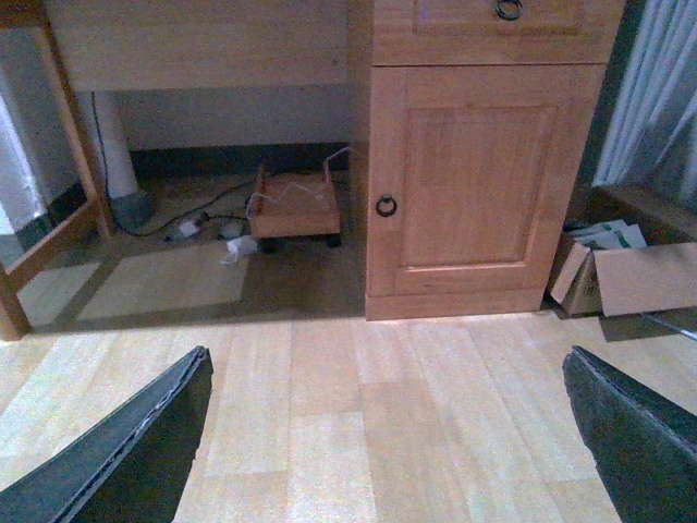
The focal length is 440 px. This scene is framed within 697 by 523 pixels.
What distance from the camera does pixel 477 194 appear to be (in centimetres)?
85.5

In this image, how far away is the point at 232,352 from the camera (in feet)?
2.95

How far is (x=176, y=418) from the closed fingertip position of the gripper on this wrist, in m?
0.04

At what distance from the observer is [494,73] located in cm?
74.1

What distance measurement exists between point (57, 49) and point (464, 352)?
127.4cm

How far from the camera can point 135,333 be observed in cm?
95.3

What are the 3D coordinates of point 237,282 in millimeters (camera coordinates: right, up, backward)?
(-285, -41, -1116)

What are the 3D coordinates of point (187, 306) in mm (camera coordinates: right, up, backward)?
(-385, -96, -1036)

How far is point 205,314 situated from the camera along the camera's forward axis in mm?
1006

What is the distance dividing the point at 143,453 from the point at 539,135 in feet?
2.86

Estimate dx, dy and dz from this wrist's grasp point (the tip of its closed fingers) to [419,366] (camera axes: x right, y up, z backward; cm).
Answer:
(13.2, -17.5, -75.6)

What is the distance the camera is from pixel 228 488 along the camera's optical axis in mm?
647

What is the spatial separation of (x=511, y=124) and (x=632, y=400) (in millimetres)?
802

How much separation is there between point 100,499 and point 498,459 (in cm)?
72.7

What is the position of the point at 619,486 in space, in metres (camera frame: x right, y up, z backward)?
(0.052, -0.043, -0.083)

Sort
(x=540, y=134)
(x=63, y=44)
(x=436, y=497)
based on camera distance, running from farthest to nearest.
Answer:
(x=63, y=44) → (x=540, y=134) → (x=436, y=497)

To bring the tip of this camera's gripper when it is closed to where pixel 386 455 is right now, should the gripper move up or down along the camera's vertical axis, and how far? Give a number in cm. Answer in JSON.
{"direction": "down", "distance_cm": 28.0}

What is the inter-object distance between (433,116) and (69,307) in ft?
3.08

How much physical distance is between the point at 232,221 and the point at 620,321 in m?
1.12

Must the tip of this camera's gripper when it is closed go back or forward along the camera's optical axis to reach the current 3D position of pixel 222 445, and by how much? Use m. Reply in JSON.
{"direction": "forward", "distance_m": 0.610}

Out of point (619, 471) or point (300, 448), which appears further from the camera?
point (300, 448)

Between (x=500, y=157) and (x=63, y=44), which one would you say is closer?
(x=500, y=157)

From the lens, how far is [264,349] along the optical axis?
2.974 ft

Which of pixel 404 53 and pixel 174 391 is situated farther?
pixel 404 53

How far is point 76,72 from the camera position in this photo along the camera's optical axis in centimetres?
115.7

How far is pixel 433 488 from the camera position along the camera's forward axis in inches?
25.25

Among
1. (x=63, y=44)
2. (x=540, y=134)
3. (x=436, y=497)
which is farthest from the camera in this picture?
(x=63, y=44)
